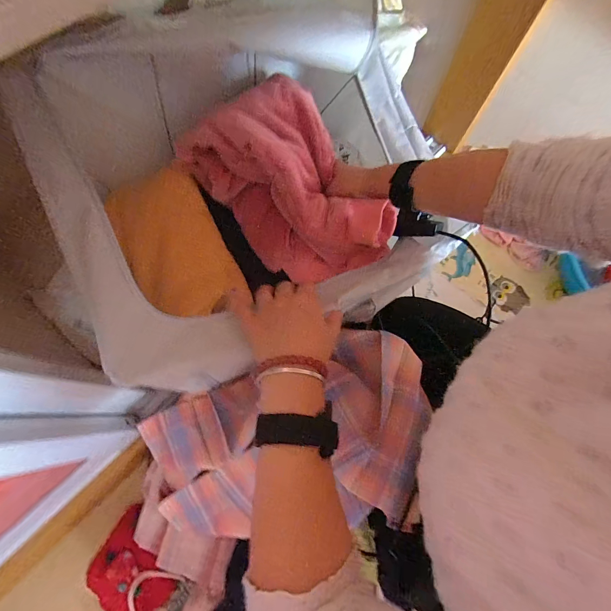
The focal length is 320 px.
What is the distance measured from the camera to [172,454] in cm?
50.7

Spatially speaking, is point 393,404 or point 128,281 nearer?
point 128,281

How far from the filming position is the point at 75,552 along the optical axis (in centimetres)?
64.8

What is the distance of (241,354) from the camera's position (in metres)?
0.334

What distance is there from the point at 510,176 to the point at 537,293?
0.660 meters

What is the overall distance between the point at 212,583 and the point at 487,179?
714 millimetres

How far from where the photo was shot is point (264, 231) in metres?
0.525

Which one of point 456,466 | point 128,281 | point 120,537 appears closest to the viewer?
point 456,466

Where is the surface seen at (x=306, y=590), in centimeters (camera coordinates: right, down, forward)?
(0.1, 17.7, 20.1)

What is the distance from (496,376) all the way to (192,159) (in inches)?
20.05

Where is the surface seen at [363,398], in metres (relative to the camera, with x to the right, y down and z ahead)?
(0.082, 0.132, 0.459)

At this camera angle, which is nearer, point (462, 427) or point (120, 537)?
point (462, 427)

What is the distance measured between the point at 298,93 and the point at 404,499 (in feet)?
1.950

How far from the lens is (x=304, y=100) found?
503 mm

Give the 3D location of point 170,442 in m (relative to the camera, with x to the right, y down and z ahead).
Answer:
(-0.215, 0.218, 0.514)

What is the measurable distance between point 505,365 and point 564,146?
0.214 metres

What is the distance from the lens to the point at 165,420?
52.9 cm

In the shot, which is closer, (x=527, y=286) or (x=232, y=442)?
(x=232, y=442)

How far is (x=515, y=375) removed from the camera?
21.8cm

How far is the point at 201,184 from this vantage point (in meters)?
0.546

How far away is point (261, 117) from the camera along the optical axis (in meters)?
0.470

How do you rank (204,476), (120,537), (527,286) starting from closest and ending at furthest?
(204,476) → (120,537) → (527,286)

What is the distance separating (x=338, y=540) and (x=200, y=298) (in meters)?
0.392
